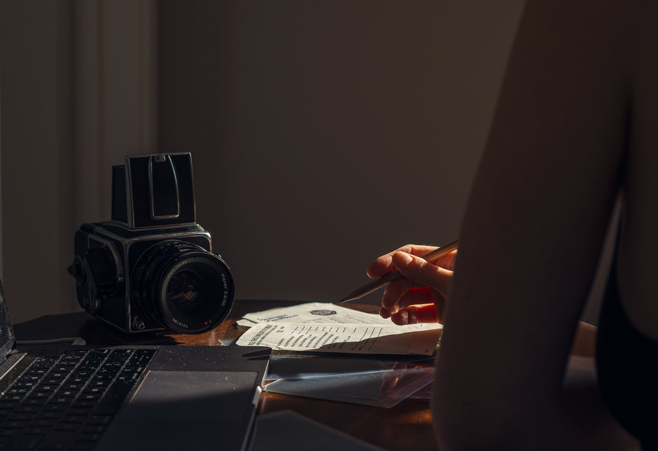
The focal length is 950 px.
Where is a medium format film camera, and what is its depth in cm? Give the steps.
Pixel: (151, 253)
Edges: (137, 156), (163, 329)
Apparent size = sqrt((163 - 137)**2 + (329 - 156)**2) = 175 px
Real size ~ 16.3 cm
Depth = focal length * real size / apparent size = 950 * 16.3 / 175 = 88.5 cm
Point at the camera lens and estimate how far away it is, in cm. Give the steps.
Pixel: (182, 287)
Edges: (135, 267), (231, 306)
Apparent size = sqrt((231 - 135)**2 + (306 - 267)**2) = 104 px
Real size ~ 9.5 cm
Depth = focal length * real size / apparent size = 950 * 9.5 / 104 = 86.8 cm
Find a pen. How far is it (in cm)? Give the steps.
Pixel: (397, 273)
Edges: (339, 302), (456, 243)
Apparent size = sqrt((456 - 339)**2 + (302 - 243)**2) = 131 px
Real size ~ 11.5 cm
Depth = focal length * real size / apparent size = 950 * 11.5 / 131 = 83.4 cm
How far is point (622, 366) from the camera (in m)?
0.54
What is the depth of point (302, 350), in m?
0.81
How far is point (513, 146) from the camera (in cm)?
53.6
